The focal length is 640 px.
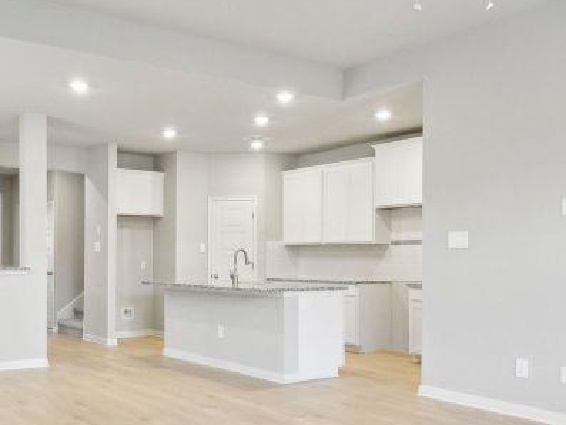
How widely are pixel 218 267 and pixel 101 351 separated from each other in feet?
7.50

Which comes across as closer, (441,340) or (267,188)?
(441,340)

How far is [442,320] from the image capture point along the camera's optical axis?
17.3 feet

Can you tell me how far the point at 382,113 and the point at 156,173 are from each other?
3633 millimetres

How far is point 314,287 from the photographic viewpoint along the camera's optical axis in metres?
6.01

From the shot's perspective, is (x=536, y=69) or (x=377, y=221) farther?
(x=377, y=221)

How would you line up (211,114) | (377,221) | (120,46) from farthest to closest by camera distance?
1. (377,221)
2. (211,114)
3. (120,46)

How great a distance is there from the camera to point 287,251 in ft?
30.8

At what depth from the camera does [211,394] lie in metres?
5.12

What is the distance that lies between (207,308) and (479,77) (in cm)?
333

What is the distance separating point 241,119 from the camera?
706 centimetres

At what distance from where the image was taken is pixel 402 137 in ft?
26.6

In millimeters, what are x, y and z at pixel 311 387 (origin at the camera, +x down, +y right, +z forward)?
(1530, 241, 5550)

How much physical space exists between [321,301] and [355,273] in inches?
113

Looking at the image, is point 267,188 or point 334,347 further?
point 267,188

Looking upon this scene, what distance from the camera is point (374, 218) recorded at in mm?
8170

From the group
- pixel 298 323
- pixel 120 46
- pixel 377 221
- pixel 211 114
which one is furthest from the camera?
pixel 377 221

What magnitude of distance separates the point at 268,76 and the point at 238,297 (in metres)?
2.07

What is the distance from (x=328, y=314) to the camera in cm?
605

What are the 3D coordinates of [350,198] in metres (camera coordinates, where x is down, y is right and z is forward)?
(-0.16, 0.84, 8.44)

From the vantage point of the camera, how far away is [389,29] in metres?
5.27

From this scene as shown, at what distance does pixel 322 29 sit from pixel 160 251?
16.2 ft

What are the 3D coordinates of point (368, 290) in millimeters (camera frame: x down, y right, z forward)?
(976, 1038, 8049)
